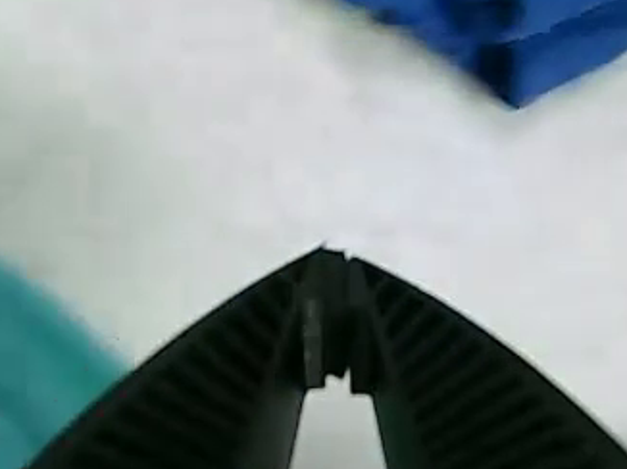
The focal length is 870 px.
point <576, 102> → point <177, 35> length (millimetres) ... 114
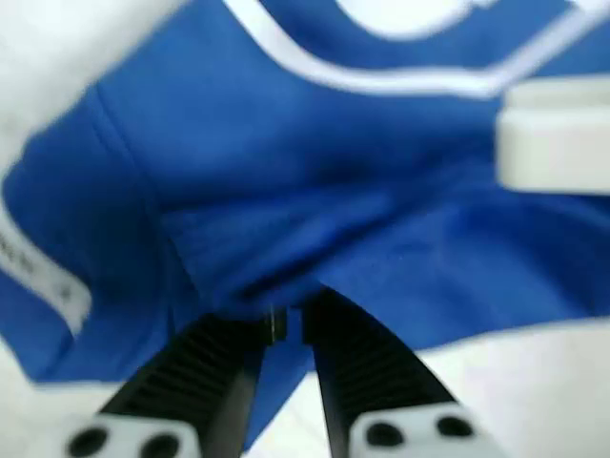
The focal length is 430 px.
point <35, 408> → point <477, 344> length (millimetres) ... 168
